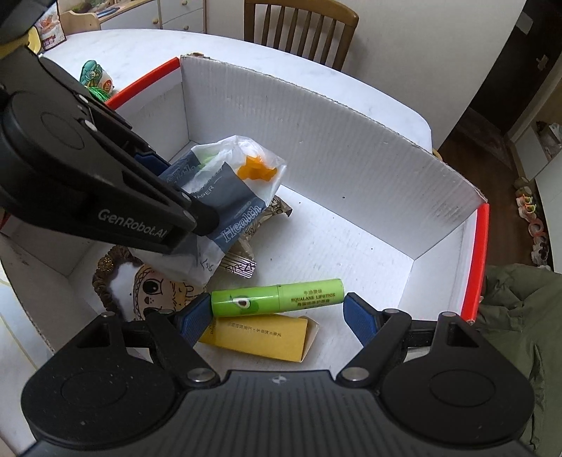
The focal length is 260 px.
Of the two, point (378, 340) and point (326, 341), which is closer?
point (378, 340)

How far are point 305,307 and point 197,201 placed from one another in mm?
82

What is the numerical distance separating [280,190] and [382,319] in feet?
0.58

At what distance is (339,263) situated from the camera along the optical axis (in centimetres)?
22.3

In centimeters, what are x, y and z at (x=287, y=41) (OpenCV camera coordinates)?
(3.5, -78.0, 85.4)

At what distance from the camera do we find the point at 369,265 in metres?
0.23

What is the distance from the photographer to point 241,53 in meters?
0.38

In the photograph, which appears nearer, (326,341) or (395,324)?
(395,324)

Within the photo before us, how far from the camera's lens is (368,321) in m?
0.10

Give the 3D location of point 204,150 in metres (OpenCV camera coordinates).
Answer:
(-0.046, -0.052, 0.154)

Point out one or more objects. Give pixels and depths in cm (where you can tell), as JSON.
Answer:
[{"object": "box", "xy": [477, 264], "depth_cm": 12.0}, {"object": "yellow packet", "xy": [260, 338], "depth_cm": 15.9}, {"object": "bag", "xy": [242, 183], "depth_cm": 16.2}, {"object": "green lip-balm tube", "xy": [278, 297], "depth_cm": 13.6}, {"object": "green jacket", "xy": [516, 334]}, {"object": "brown scrunchie", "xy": [104, 277], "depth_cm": 18.9}]

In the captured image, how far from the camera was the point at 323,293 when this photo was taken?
137 millimetres

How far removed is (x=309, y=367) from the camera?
7.17 inches

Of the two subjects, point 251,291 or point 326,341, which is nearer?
point 251,291

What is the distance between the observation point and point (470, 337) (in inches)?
2.56

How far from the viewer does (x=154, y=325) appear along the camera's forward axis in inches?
3.13

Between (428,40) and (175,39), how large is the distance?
88.4cm

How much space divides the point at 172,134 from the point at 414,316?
0.886 ft
